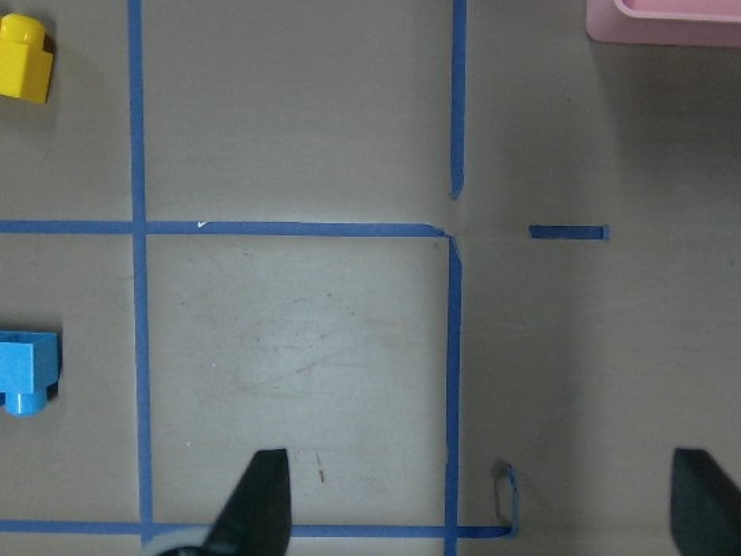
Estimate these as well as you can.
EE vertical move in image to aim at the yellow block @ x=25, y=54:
up
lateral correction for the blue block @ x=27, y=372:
left
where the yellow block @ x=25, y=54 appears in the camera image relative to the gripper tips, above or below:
above
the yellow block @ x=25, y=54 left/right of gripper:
left
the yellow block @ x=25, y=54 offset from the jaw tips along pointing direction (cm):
29
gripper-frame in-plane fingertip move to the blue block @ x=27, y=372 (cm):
left: 31 / down: 8
